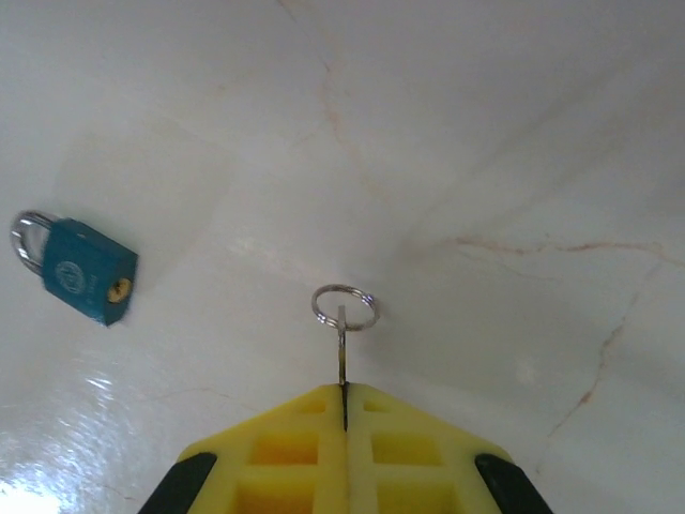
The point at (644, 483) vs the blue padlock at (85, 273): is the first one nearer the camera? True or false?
true
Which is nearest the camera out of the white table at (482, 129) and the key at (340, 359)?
the white table
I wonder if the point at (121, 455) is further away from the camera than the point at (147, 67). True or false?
true
